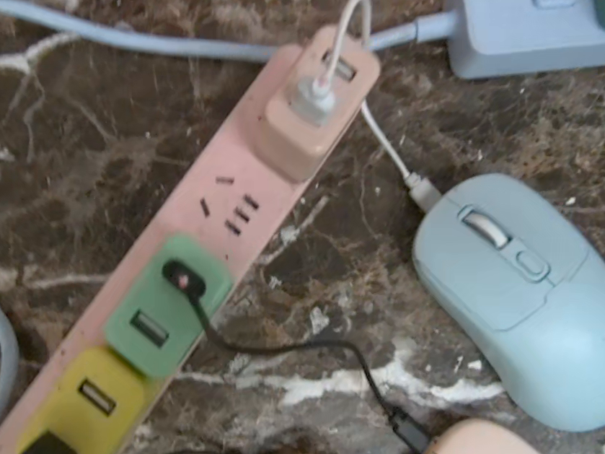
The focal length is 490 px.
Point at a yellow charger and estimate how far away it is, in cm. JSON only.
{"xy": [89, 413], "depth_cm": 14.7}
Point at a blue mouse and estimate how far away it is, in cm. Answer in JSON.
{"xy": [508, 265], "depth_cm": 19.1}
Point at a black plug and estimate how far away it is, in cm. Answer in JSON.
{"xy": [181, 274], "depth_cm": 14.8}
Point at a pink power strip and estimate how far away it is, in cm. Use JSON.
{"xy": [228, 181], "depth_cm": 20.4}
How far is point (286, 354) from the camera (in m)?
0.220
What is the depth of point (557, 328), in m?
0.183
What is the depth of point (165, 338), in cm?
15.0
